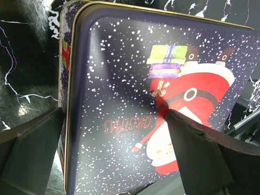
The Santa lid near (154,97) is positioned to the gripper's right.
